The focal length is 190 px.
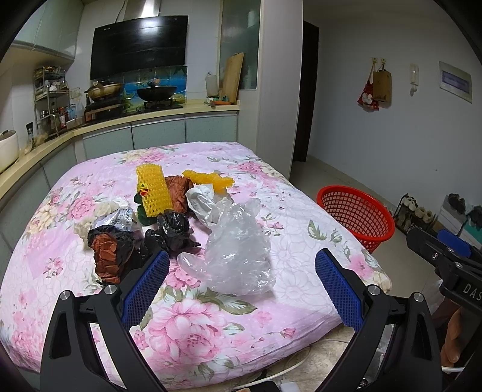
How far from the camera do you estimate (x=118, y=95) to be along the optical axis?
1.003 m

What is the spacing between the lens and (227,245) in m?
0.169

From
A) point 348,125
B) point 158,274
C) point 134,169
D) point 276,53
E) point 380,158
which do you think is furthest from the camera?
point 348,125

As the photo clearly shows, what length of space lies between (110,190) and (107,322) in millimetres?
400

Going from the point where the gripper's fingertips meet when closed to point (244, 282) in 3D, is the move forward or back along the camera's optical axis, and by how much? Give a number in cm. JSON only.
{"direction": "forward", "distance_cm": 2.8}

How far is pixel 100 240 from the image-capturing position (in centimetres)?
13.5

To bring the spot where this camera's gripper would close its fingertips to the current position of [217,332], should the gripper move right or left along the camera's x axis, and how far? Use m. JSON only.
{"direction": "left", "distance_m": 0.021}

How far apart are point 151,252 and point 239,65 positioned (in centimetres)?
131.2

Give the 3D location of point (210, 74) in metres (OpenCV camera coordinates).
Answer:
(-0.289, -1.172, 1.438)

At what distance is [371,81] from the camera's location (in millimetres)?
1269

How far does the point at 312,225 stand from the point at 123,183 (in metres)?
0.410

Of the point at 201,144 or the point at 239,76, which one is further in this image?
the point at 239,76

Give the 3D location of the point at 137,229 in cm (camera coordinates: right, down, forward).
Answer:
(-13.6, 3.9, 21.7)

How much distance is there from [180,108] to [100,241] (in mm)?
1197

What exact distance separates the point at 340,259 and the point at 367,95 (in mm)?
1986

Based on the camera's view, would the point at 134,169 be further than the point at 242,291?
Yes

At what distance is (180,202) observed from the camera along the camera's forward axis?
27.4 centimetres

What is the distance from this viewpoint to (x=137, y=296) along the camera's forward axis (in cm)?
6.7

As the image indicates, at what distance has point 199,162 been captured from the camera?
0.475m

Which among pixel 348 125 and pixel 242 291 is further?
pixel 348 125

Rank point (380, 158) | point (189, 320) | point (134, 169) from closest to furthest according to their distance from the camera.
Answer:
point (189, 320) → point (134, 169) → point (380, 158)

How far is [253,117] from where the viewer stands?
1.075 meters

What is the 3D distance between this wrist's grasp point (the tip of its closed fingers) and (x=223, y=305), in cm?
8.3

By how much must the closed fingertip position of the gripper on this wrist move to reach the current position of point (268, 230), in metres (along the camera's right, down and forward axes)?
(0.041, 0.009, 0.137)

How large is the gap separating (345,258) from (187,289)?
0.209 meters

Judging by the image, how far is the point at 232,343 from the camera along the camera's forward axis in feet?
0.442

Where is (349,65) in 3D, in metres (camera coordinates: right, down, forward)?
(1.252, -1.543, 1.435)
